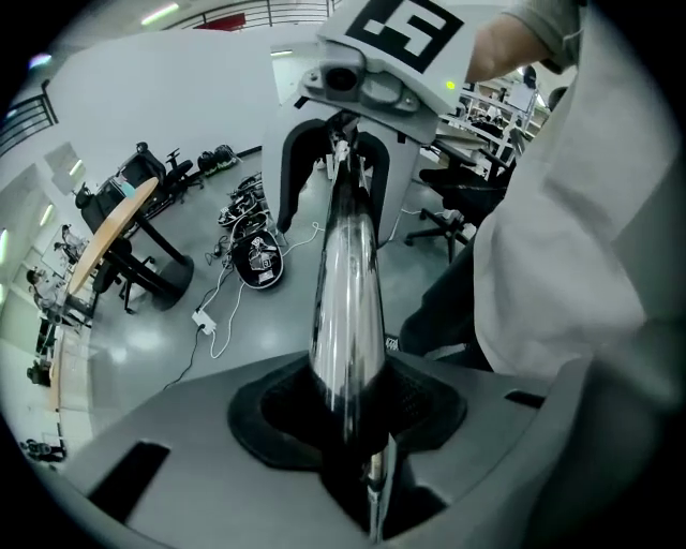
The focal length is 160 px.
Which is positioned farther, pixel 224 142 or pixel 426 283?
pixel 224 142

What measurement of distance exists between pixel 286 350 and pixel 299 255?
65.3cm

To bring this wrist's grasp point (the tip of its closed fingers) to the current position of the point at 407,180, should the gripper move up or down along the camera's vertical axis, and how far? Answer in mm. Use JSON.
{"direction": "up", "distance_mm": 120}

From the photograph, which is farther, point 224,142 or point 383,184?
point 224,142

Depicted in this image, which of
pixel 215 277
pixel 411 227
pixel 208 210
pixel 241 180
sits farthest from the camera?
pixel 241 180

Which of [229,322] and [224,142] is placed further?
[224,142]

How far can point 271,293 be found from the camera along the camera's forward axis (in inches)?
39.93

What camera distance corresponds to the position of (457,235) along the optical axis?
1.054m

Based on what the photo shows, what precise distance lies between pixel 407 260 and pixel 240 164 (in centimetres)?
308.4

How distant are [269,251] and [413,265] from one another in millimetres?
1010

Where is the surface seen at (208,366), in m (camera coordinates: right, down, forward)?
(-0.833, 0.594, 0.748)

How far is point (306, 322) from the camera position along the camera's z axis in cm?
91.9

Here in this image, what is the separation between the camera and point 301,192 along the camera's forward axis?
1616mm

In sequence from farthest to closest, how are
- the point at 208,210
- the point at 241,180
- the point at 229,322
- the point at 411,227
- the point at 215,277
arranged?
1. the point at 241,180
2. the point at 208,210
3. the point at 411,227
4. the point at 215,277
5. the point at 229,322

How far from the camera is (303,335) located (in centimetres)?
87.9

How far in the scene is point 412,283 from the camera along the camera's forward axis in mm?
1037

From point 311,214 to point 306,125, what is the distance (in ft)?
4.582

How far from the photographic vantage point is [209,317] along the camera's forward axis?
35.70 inches

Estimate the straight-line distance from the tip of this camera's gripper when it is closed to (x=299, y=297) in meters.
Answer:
0.940

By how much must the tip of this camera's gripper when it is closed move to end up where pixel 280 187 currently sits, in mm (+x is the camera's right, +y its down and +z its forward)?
(-57, -120, 5)

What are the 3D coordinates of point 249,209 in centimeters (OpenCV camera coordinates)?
(-85.5, -56.4, 131.6)

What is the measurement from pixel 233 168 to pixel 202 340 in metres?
2.763

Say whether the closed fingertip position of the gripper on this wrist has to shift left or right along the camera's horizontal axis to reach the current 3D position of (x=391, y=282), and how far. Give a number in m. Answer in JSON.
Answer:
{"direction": "right", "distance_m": 0.319}

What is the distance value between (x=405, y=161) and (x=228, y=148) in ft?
11.390

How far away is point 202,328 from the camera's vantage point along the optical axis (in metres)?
0.850

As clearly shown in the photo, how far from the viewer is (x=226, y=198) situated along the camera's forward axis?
5.453 feet

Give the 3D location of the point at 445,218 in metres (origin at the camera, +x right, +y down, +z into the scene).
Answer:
(0.951, -0.489, 1.313)
